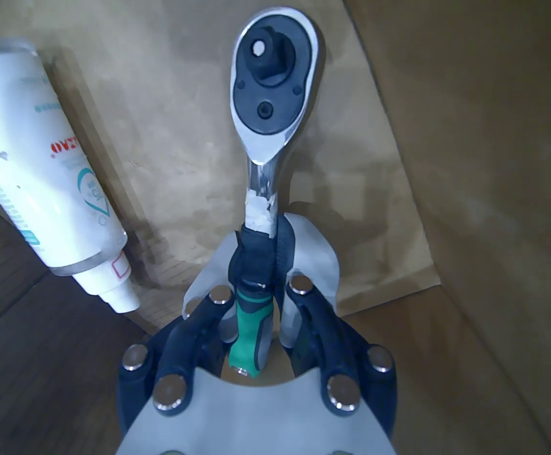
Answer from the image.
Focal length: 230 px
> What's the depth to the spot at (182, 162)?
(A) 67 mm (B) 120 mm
(B)
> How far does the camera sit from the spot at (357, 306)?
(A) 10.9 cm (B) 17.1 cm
(B)
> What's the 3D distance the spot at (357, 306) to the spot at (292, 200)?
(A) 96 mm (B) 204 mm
(A)
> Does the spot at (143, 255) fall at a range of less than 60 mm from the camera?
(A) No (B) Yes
(A)
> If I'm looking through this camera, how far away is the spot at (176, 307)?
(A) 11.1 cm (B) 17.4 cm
(B)
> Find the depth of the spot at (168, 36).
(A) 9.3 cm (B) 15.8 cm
(A)
